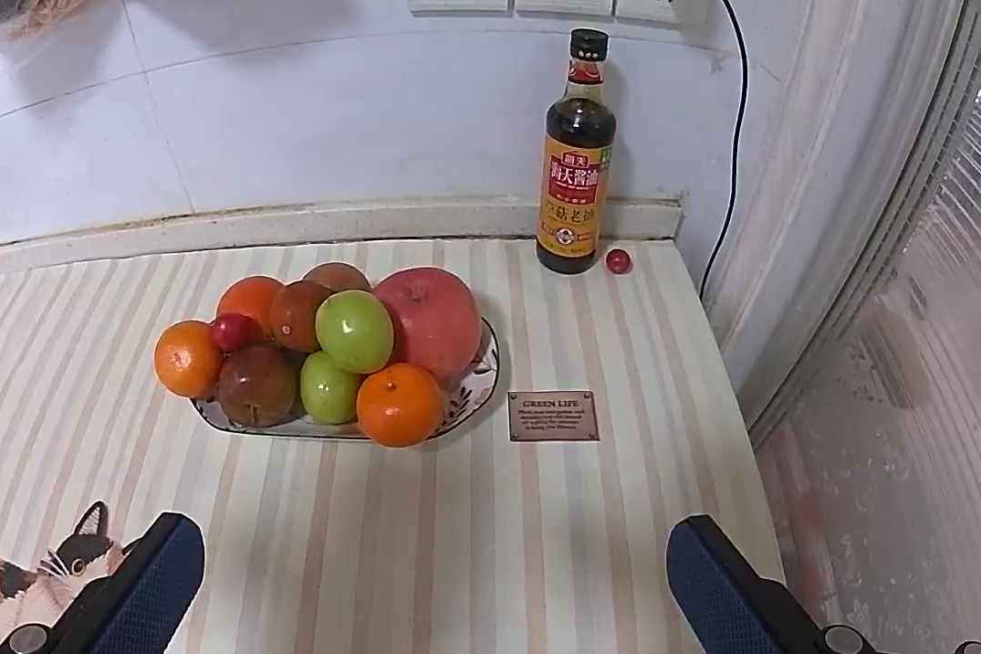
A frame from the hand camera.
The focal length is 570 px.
Operator: how far away is the counter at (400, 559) from the dark brown-red fruit at (256, 385)
Don't use digits.
Robot: one hundred sixty-eight millimetres
Operator: What's the straight distance from the soy sauce bottle at (575, 165) over to the oval plate at (488, 376)? Don't use digits.
Robot: two hundred one millimetres
Operator: Estimate the distance between the camera and the oval plate. Don't use digits.
Robot: four hundred sixty-three millimetres
Operator: Can you estimate how wide the dark brown-red fruit actually is? Don't use digits.
Robot: sixty-three millimetres
Operator: Which one's nearer, the soy sauce bottle or the counter?
Robot: the counter
